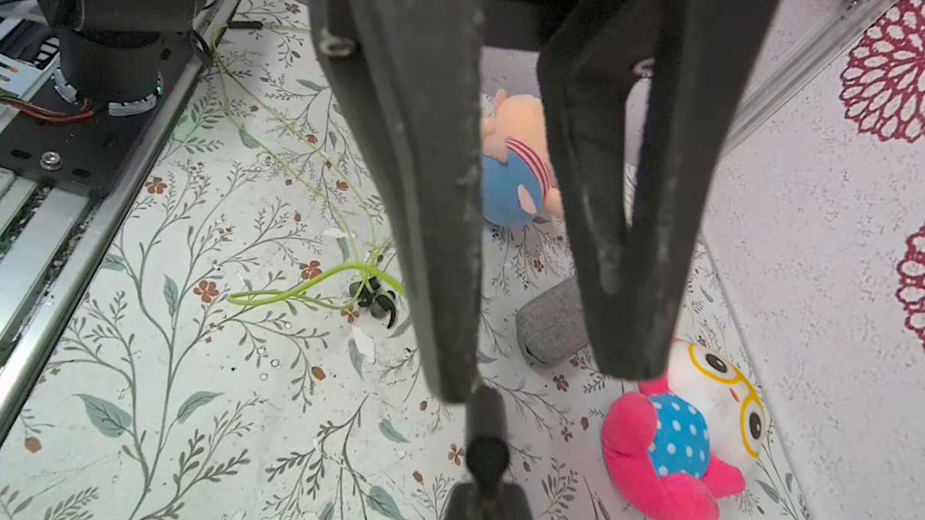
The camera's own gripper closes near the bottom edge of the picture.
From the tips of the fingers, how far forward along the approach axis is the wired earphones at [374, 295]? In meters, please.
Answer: approx. 0.297 metres
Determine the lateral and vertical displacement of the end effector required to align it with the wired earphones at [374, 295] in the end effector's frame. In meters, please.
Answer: 0.100 metres to the left, 0.152 metres down
